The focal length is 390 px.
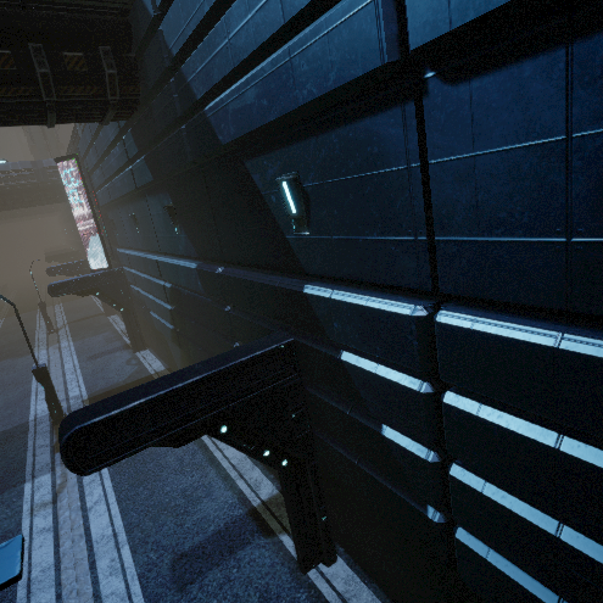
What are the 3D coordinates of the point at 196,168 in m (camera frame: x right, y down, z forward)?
(-2.36, -3.03, 8.86)

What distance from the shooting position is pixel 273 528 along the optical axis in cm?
919

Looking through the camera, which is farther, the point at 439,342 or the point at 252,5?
the point at 252,5

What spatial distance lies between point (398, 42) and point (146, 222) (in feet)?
42.4

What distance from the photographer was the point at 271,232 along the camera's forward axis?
22.4 feet

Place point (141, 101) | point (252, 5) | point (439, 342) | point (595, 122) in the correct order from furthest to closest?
point (141, 101)
point (252, 5)
point (439, 342)
point (595, 122)

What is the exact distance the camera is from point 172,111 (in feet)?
27.8

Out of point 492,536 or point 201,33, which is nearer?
point 492,536

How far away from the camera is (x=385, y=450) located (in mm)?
5473

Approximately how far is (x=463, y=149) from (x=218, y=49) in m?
4.59

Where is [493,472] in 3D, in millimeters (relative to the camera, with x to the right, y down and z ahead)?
(1965, 1730, 3946)

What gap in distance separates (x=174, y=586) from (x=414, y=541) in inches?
221

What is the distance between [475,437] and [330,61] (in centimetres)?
426

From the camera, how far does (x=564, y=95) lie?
265 cm

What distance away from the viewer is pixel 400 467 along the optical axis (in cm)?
530

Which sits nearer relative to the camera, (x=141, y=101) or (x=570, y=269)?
(x=570, y=269)

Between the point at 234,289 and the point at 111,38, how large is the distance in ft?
21.2

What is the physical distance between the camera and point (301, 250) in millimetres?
6162

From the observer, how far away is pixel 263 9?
4817 mm

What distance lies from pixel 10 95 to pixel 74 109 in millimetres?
1457

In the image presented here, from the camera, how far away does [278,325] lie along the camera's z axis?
24.3 ft

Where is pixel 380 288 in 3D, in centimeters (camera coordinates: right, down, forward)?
(107, -19, 519)

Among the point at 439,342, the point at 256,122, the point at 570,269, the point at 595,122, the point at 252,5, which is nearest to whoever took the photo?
the point at 595,122
